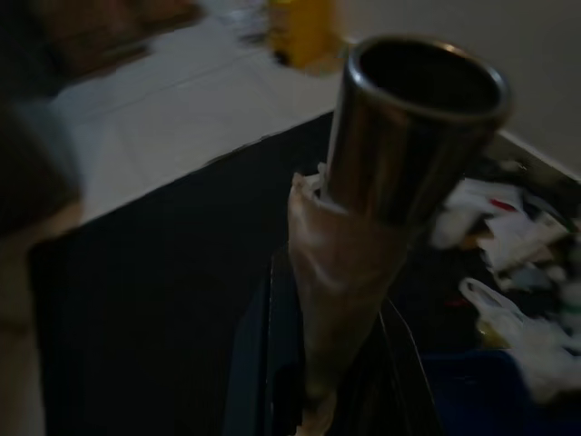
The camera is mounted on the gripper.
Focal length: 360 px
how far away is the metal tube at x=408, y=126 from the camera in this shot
About 5 centimetres.
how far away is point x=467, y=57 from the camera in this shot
About 6 centimetres.
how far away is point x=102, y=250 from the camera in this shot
About 82 centimetres.
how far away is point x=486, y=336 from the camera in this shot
About 60 centimetres.
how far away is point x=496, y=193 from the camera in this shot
About 79 centimetres.
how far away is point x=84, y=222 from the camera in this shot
About 88 centimetres.
